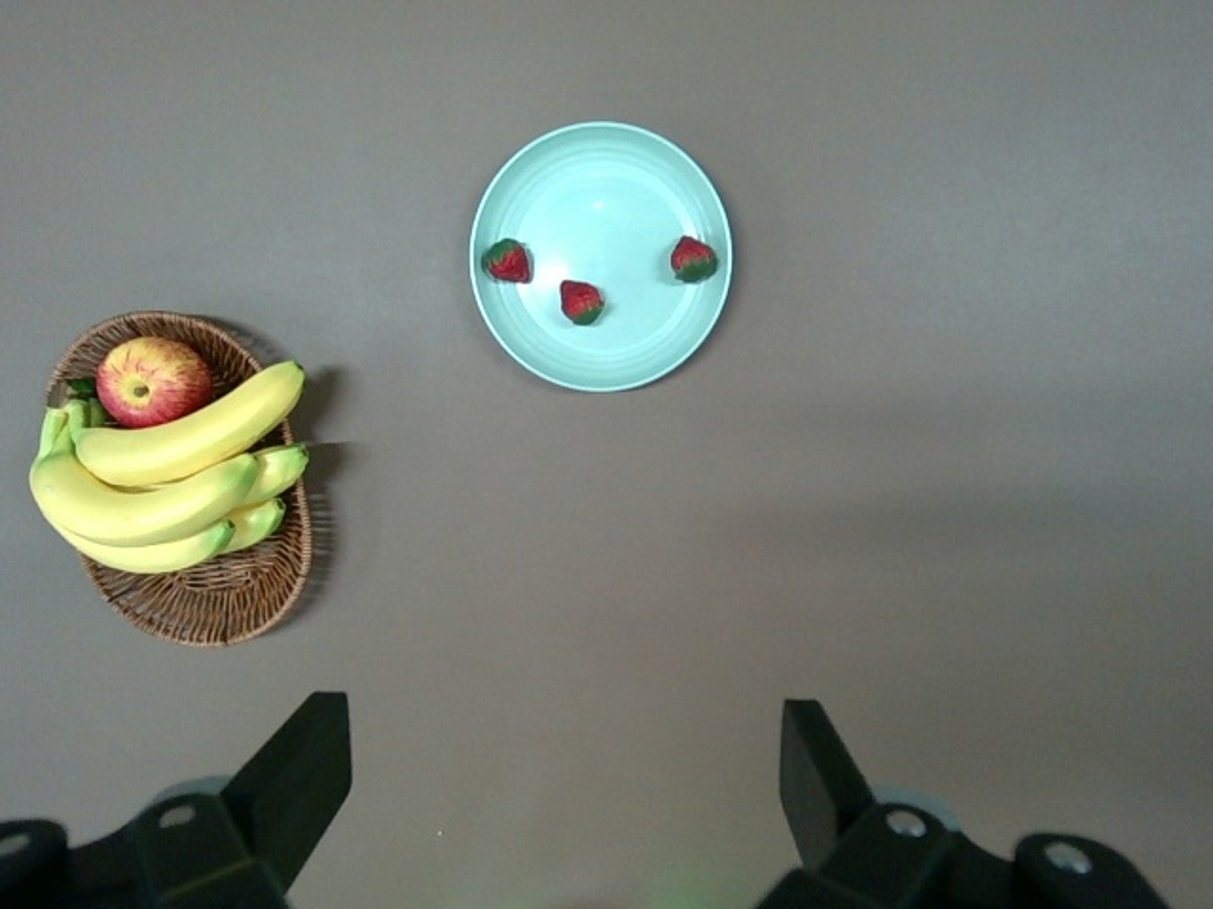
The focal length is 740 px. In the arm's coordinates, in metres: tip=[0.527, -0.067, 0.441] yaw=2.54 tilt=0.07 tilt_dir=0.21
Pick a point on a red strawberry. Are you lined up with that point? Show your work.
Red strawberry: at (579, 298)
Spot straight below the gripper: (625, 464)
Error right in the image: about -0.031 m
Error up in the image: about 0.132 m
Image right, in the arm's axes = (cos(yaw), sin(yaw)) = (cos(2.54), sin(2.54)) = (-0.824, 0.566)
Image up, in the arm's axes = (-sin(yaw), cos(yaw)) = (-0.566, -0.824)
Move = error right * image right + error up * image up = -0.031 * (-0.824, 0.566) + 0.132 * (-0.566, -0.824) = (-0.049, -0.126) m
Target = tip + move = (0.527, -0.067) + (-0.049, -0.126) = (0.478, -0.193) m
Distance to move = sqrt((-0.049)^2 + (-0.126)^2) = 0.135 m
Lined up (within 0.02 m)? 0.135 >= 0.02, so no
